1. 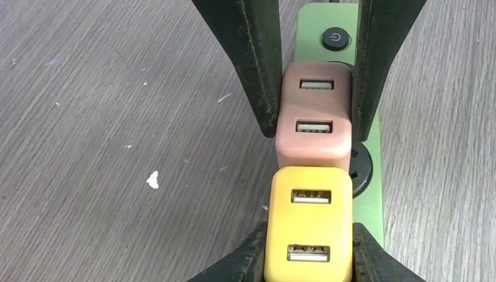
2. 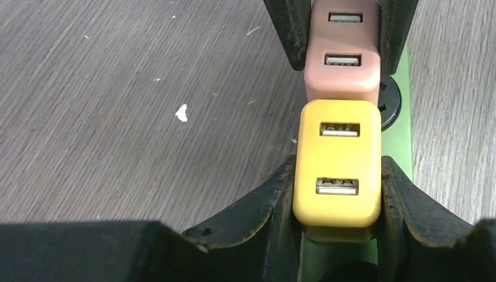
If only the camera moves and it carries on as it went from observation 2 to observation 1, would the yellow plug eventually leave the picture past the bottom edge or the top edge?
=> The bottom edge.
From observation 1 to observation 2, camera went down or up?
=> Down.
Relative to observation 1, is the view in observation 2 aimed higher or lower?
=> Lower.
